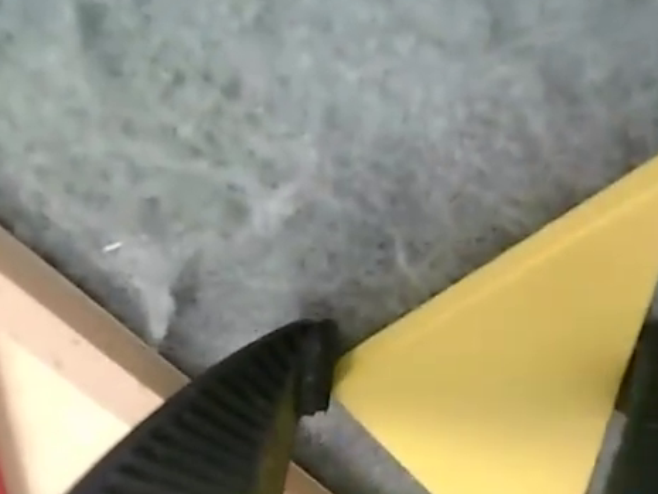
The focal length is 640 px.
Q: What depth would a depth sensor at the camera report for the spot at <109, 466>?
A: 8.7 cm
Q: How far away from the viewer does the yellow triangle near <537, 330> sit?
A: 10.8 cm
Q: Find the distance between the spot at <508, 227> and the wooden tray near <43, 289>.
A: 8.2 cm
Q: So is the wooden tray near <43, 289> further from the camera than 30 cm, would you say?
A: no
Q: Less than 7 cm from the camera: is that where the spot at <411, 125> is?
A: no
